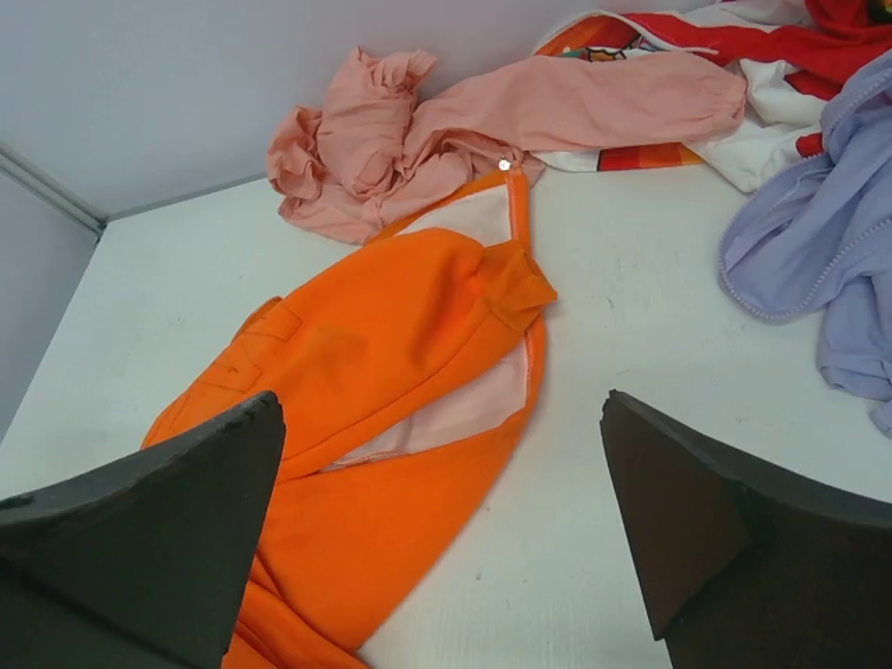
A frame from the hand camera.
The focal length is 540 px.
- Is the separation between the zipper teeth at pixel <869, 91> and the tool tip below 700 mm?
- Yes
